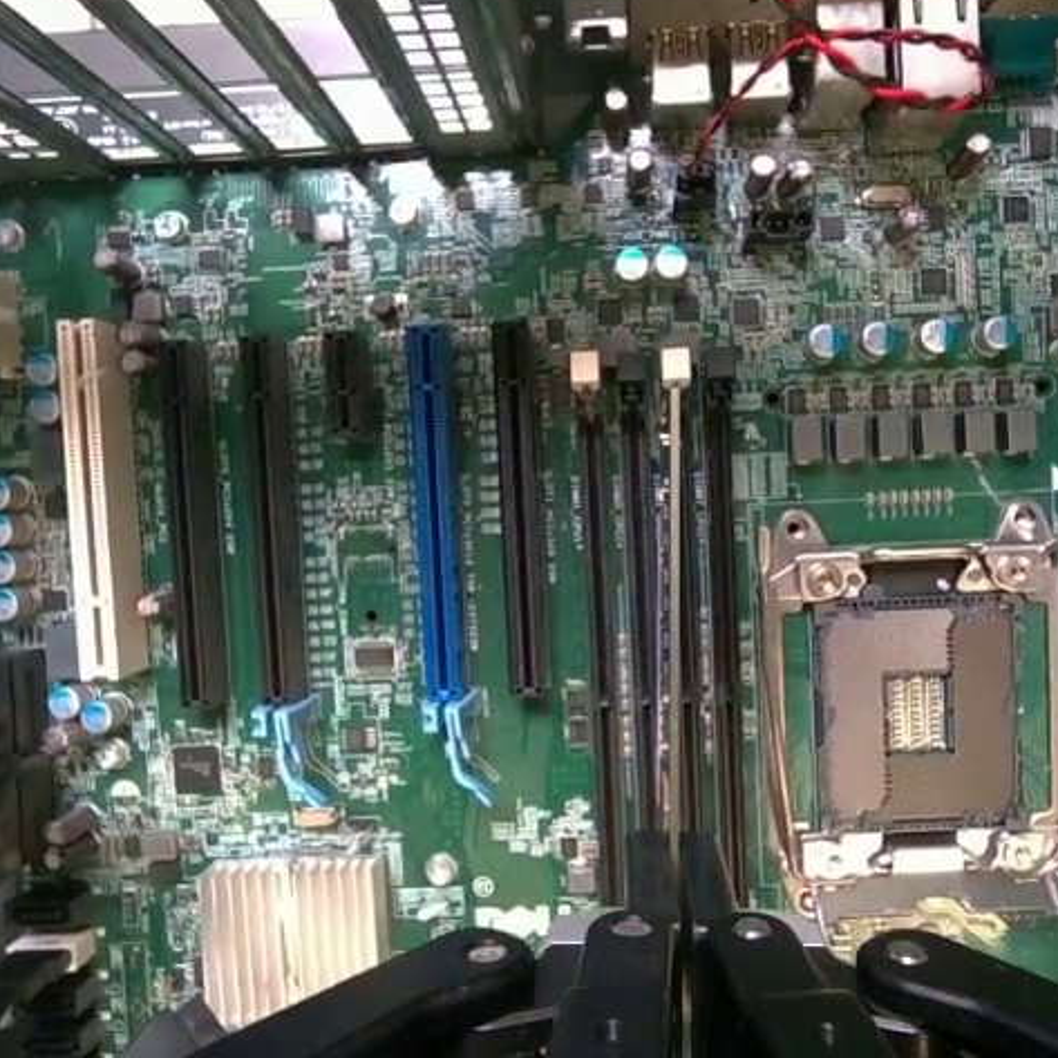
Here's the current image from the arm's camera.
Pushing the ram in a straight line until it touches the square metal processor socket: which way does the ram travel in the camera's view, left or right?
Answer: Right
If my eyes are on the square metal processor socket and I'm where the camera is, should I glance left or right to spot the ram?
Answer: Left
